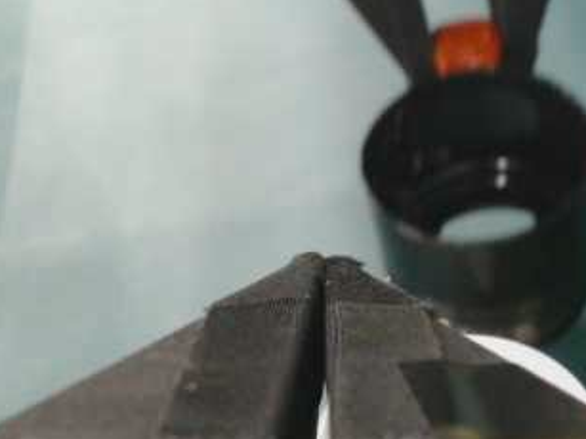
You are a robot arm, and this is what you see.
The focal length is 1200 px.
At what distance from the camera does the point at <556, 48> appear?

51.5 centimetres

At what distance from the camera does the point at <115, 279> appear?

49.1 centimetres

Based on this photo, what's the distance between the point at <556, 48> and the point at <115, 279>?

21.1 centimetres

